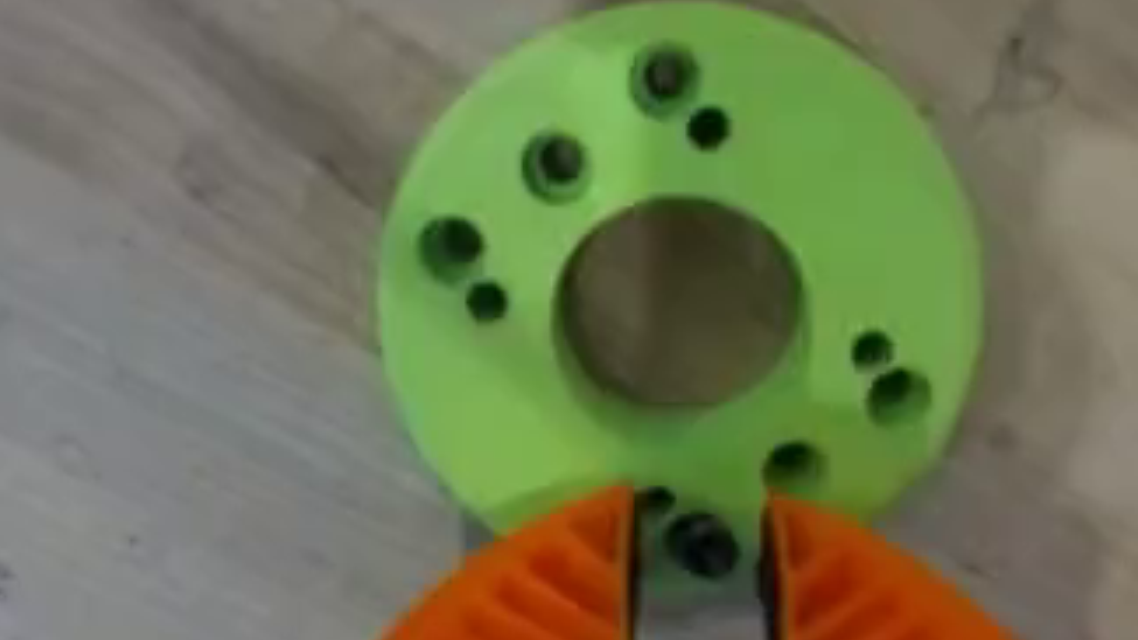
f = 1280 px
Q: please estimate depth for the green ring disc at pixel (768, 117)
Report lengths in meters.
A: 0.154
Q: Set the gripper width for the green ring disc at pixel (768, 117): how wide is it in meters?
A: 0.076
